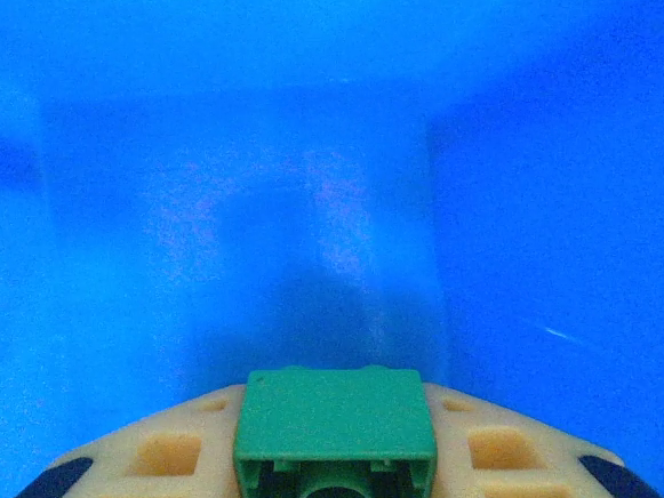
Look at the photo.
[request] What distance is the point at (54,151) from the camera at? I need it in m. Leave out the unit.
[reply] 0.137
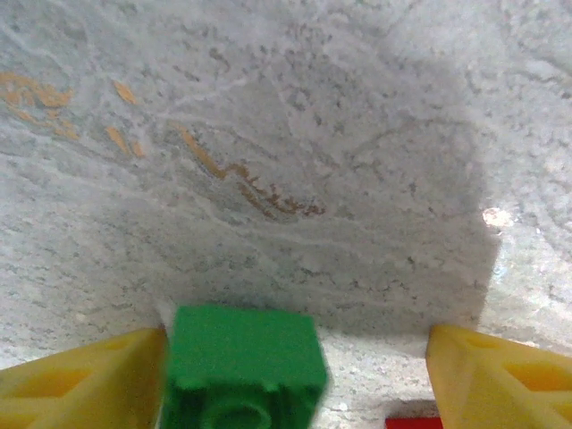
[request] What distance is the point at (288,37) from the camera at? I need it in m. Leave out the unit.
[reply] 0.061
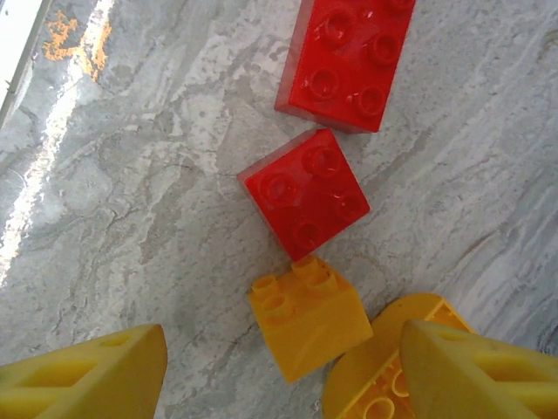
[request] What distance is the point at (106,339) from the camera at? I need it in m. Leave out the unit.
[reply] 0.081
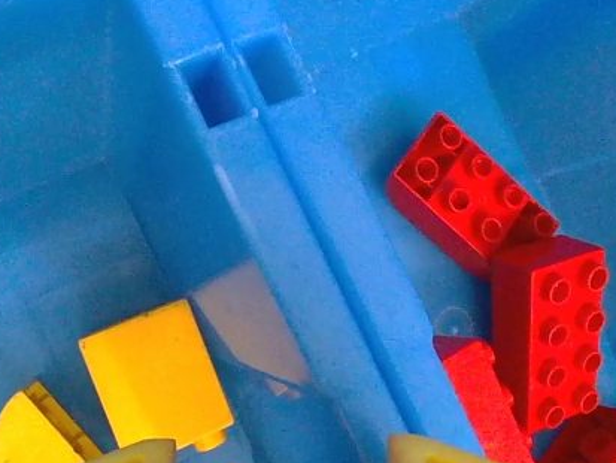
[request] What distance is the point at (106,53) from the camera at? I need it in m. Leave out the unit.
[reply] 0.116
